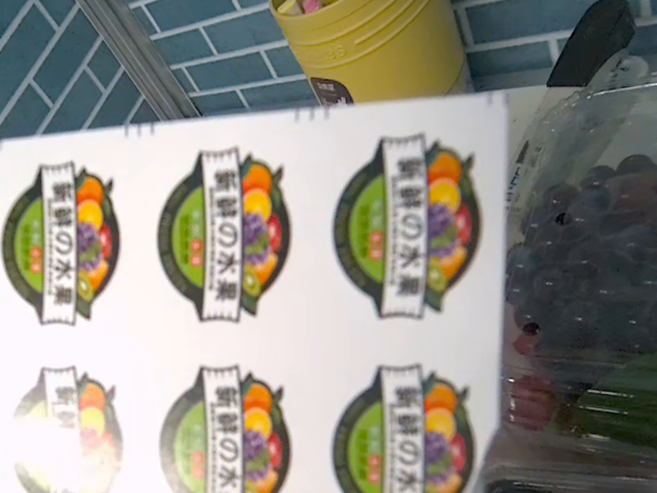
**Question:** Need to know the nearer one: pixel (631, 116) or the glossy white sticker sheet at (240, 427).
**Answer:** glossy white sticker sheet at (240, 427)

**Question:** Distance of pixel (339, 297) from the lens? Answer in cm. Just the number.
**Answer:** 8.8

**Question:** What's the distance to pixel (433, 161) from the camera position? Answer in cm. Just the number.
**Answer:** 9.0

**Question:** Find the depth of pixel (304, 249). Answer in cm. Just the number.
**Answer:** 8.8

**Question:** How far away does pixel (33, 217) sit from the point where this was shot? Answer in cm. Just the number.
**Answer:** 8.4

